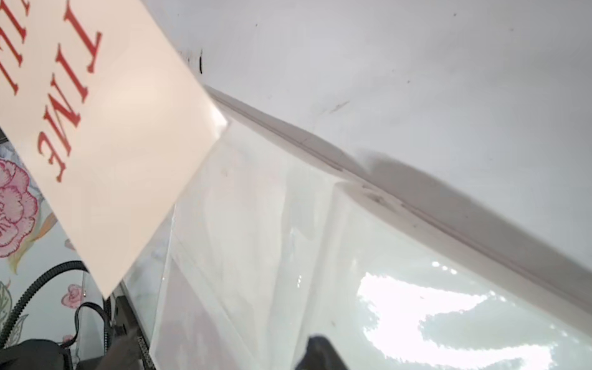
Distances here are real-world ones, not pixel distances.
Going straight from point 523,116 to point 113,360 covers 141 mm.
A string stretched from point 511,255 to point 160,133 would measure 125 mm.
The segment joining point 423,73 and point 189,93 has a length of 120 mm.
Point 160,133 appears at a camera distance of 95 mm.
